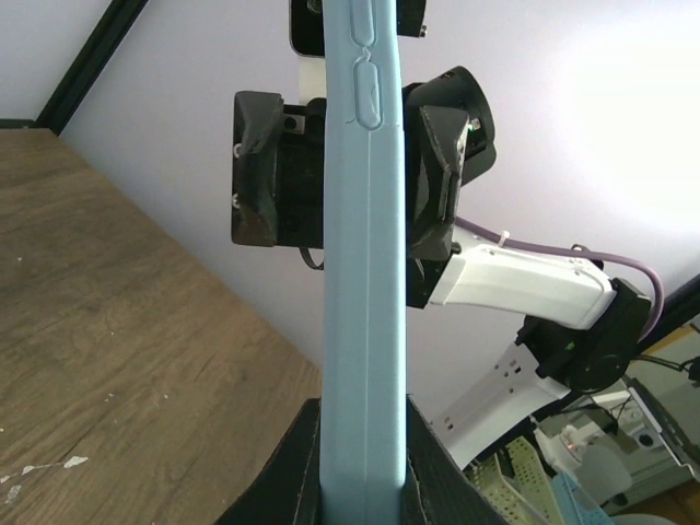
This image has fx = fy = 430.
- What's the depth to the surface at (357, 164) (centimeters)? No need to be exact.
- 6 centimeters
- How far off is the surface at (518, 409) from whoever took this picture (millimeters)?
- 465 millimeters
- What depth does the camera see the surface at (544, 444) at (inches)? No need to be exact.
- 54 inches
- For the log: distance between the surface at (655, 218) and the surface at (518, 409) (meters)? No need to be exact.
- 0.47 meters
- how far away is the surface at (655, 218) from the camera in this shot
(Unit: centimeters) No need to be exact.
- 71 centimeters
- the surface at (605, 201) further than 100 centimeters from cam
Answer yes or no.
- no
